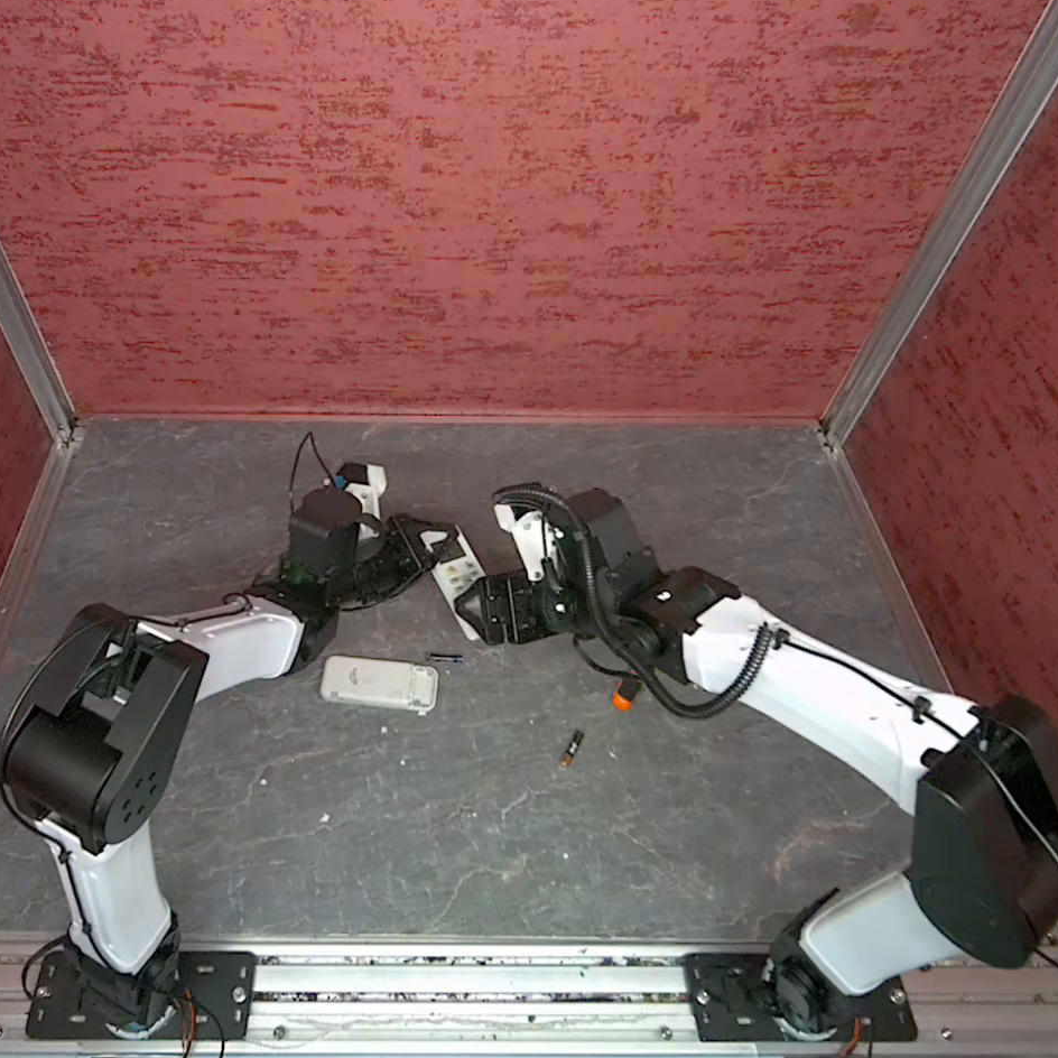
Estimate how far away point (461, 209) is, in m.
0.995
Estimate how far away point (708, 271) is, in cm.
107.0
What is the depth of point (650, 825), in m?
0.861
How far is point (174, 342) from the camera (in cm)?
116.5
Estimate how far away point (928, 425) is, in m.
1.078
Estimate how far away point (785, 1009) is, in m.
0.722
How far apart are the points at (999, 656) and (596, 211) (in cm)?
70.3
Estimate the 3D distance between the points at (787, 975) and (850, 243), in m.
0.853
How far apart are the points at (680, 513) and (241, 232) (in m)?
0.699
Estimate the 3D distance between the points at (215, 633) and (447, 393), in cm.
72.7
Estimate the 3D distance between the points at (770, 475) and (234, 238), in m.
0.817
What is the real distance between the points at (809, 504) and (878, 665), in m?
0.686
